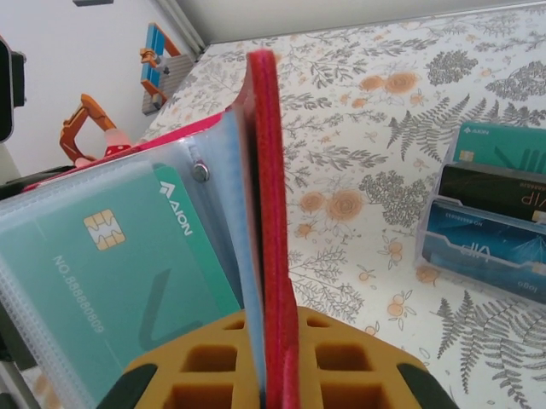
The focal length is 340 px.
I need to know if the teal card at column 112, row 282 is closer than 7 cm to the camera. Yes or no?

no

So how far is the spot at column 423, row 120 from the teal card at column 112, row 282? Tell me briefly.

Roughly 39.0 cm in a straight line.

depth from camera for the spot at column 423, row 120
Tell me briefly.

Approximately 39.6 cm.

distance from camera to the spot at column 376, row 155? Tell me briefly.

Roughly 40.1 cm.

